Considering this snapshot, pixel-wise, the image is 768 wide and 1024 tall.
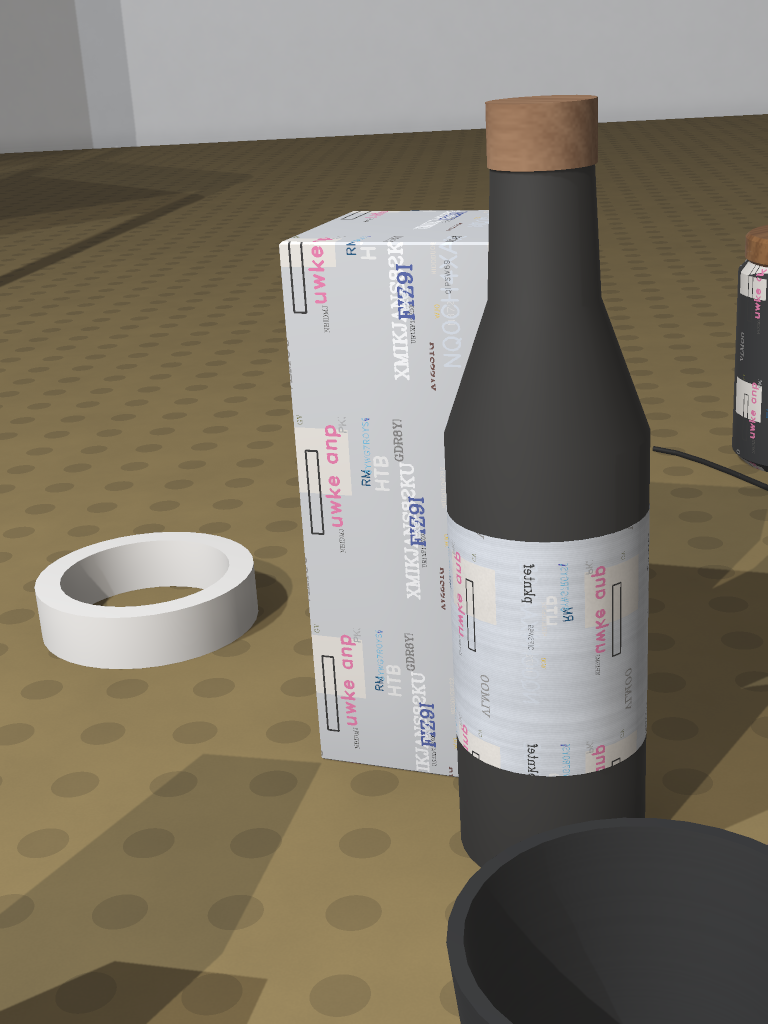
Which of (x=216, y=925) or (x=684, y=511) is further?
(x=684, y=511)

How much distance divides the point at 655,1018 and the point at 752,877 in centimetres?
4.1

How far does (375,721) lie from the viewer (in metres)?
0.478

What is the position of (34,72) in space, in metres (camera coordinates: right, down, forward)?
(-0.773, -0.972, 2.966)

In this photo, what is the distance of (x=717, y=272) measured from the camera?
129.7 centimetres

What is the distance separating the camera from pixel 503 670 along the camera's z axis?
0.392m

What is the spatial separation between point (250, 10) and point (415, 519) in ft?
8.807

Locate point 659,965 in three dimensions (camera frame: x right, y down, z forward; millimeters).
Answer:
(56, 92, 272)

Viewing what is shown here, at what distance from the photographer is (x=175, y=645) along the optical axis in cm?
57.0

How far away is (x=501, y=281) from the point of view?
368 mm

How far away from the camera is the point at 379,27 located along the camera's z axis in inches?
113.16

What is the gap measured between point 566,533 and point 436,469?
0.075 m

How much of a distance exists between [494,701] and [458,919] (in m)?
0.158

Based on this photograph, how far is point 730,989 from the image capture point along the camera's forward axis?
0.872ft

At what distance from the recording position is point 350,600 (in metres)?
0.464

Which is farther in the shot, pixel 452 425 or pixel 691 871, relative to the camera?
pixel 452 425

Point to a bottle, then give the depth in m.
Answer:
(546, 505), 0.369 m
